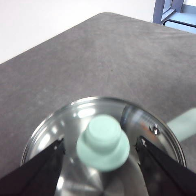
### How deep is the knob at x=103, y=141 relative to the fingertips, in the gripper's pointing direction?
I'd say 17 mm.

